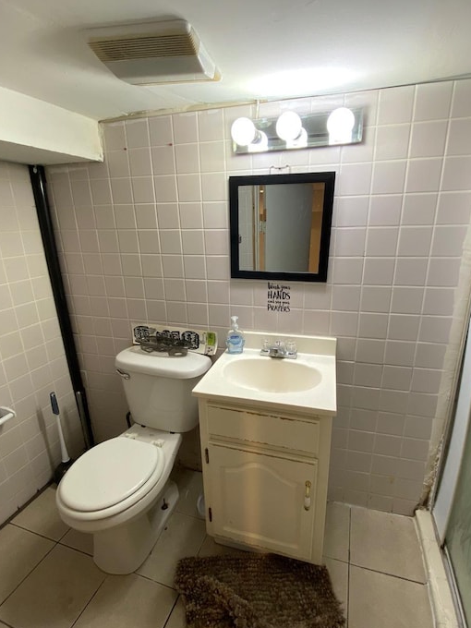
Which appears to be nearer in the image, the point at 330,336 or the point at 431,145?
the point at 431,145

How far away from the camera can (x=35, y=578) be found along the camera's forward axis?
4.14 feet

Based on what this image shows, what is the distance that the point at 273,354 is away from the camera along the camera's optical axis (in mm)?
1355

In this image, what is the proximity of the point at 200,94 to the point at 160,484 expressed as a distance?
56.4 inches

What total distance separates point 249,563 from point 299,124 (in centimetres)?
167

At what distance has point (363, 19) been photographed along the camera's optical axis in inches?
27.6

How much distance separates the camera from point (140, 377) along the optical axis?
1.43 meters

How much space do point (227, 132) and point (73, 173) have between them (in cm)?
73

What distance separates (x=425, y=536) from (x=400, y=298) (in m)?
1.02

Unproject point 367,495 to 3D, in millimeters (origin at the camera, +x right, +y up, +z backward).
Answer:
(625, -863, -1497)

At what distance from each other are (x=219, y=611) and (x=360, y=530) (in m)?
0.70

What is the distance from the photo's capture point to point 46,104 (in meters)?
1.15

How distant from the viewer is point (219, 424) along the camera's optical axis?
45.1 inches

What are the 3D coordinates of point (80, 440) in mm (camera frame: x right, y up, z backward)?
(-892, -735, -1841)

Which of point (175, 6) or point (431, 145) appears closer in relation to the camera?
point (175, 6)

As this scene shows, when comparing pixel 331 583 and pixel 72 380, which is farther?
pixel 72 380

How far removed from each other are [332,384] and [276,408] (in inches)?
9.5

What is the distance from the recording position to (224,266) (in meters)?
1.37

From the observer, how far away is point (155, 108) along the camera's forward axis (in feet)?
4.12

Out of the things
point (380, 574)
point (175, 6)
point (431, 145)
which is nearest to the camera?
point (175, 6)

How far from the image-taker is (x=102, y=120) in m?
1.35

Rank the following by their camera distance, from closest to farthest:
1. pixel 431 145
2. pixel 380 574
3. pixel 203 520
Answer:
pixel 431 145 < pixel 380 574 < pixel 203 520

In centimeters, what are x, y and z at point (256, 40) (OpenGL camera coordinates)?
(5, 66, -78)
